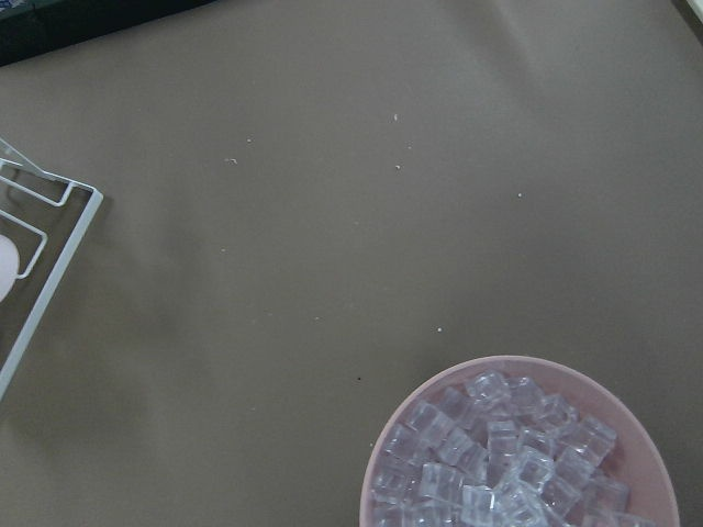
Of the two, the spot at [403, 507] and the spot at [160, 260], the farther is the spot at [160, 260].
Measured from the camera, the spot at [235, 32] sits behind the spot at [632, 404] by 11.2 cm.
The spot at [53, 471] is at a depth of 42.0 cm.
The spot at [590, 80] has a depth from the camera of 51.7 cm.
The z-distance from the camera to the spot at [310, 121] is 50.8 cm.
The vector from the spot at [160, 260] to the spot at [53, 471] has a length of 19.5 cm.
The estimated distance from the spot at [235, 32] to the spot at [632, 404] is 52.3 cm.
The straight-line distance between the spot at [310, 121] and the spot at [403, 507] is 35.7 cm.
